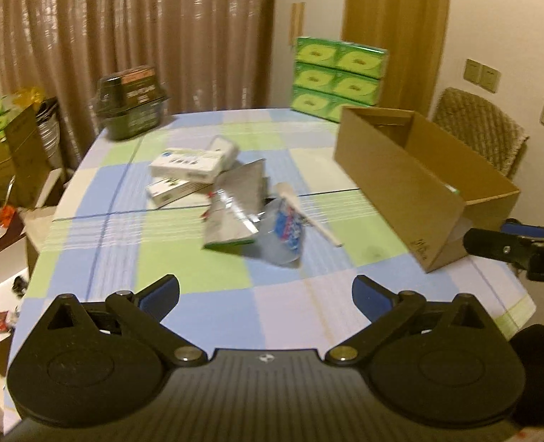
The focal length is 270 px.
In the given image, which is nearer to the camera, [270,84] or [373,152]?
[373,152]

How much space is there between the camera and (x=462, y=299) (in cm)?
7.7

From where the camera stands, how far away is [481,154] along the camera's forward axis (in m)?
0.701

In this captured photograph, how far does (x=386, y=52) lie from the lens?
574 millimetres

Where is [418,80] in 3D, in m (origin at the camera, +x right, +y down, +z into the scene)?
(0.612, -0.575, 0.863)

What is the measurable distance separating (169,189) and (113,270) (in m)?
0.167

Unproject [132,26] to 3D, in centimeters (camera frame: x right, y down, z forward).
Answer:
(-76.2, -106.1, 101.7)

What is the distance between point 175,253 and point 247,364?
0.323m

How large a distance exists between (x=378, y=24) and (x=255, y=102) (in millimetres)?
1041

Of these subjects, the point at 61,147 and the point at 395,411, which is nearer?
the point at 395,411

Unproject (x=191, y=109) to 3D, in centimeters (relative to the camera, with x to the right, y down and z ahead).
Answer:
(-51.2, -70.8, 153.8)

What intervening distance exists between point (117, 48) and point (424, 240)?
5.349ft

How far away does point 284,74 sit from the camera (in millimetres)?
1250

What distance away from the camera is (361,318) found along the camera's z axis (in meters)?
0.291

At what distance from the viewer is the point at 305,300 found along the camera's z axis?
1.014ft

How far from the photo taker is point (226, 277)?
1.084 ft

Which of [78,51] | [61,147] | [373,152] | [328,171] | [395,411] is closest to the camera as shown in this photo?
[395,411]

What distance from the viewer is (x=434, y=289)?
32.2 cm

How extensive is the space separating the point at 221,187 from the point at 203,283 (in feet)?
0.484

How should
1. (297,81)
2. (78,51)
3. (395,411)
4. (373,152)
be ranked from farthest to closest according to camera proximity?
(78,51) > (297,81) > (373,152) > (395,411)

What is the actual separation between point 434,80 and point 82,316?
50.35 inches

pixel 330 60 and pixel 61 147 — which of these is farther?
pixel 61 147

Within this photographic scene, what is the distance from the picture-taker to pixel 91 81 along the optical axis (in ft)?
3.674
